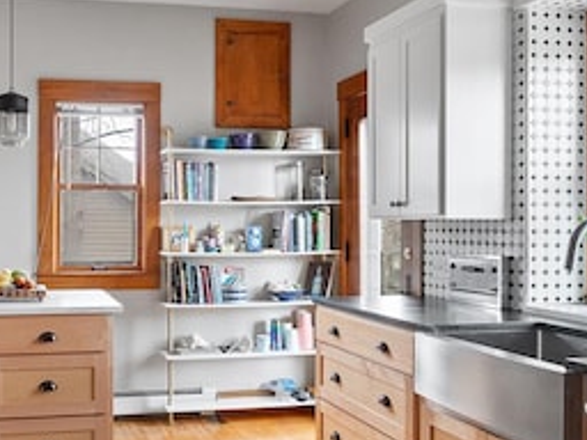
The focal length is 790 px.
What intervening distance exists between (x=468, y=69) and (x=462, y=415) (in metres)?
1.48

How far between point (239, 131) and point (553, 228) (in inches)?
92.1

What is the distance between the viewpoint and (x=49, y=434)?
3326 mm

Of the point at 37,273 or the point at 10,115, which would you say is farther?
the point at 37,273

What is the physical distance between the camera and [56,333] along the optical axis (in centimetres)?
335

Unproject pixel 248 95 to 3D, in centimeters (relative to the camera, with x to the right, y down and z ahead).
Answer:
(-31, -83, 528)

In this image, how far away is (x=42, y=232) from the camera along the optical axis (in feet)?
15.6

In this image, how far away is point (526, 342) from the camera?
3173 millimetres

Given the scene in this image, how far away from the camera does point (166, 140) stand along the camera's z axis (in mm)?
4927

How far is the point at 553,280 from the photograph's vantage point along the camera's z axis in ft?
11.5

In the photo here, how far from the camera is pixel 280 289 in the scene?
522cm

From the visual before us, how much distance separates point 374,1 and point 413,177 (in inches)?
60.9

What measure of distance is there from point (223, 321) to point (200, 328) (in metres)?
0.16

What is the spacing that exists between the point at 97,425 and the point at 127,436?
1142 millimetres

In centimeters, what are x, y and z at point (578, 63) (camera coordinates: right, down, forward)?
(117, -66, 354)

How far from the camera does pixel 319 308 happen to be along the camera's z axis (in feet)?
12.9

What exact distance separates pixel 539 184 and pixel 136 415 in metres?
2.82

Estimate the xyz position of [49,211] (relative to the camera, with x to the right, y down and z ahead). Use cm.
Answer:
(-154, -5, 478)

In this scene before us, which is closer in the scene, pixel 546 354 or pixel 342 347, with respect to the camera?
pixel 546 354

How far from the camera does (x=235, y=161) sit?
17.0 ft

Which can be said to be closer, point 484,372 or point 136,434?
point 484,372

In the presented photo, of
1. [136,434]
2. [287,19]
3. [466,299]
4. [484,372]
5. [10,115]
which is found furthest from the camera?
[287,19]

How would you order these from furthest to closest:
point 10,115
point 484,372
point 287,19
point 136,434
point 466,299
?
1. point 287,19
2. point 136,434
3. point 466,299
4. point 10,115
5. point 484,372
